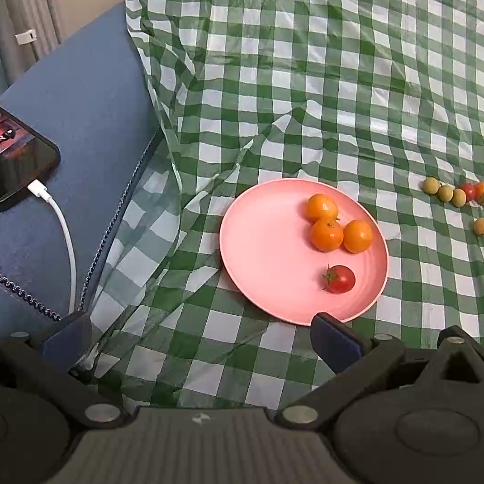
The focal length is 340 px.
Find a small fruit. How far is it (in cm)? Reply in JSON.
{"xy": [326, 232], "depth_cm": 35.9}
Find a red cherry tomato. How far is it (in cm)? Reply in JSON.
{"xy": [339, 277], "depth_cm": 33.2}
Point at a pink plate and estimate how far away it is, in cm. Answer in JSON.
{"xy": [271, 260], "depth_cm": 36.9}
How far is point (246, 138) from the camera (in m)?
0.49
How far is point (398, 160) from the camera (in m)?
0.47
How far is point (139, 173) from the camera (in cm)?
42.1
